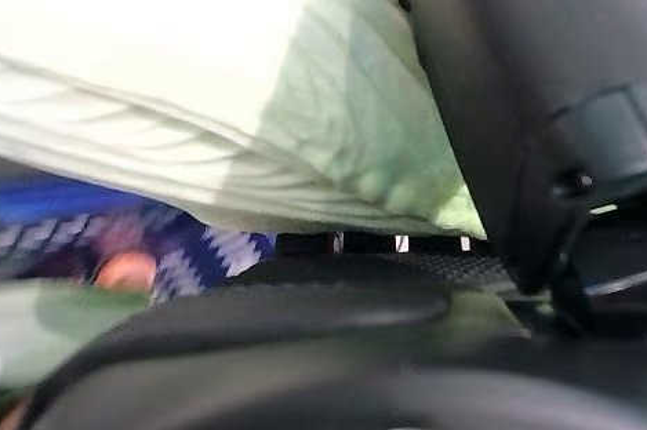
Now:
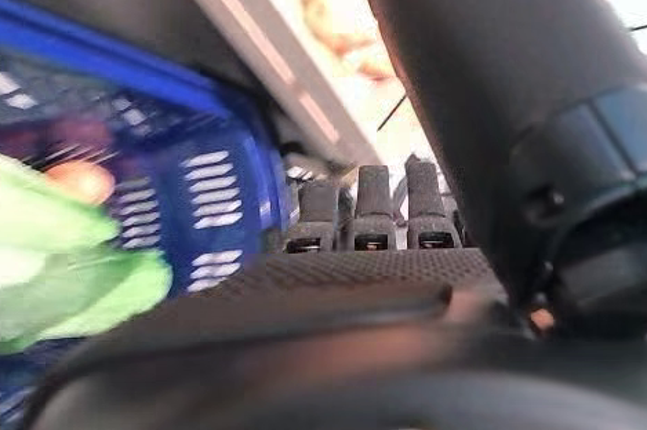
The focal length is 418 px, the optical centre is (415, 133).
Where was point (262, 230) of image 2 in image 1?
hidden
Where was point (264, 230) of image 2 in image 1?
hidden
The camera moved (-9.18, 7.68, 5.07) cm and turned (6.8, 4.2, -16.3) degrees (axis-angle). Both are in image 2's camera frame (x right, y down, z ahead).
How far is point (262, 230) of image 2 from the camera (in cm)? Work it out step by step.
Same point in image 1: hidden, so can't triangulate
Depth by eye ≈ 47.1 cm
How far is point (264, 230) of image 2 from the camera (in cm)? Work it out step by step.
Same point in image 1: hidden, so can't triangulate
Depth by eye ≈ 47.1 cm
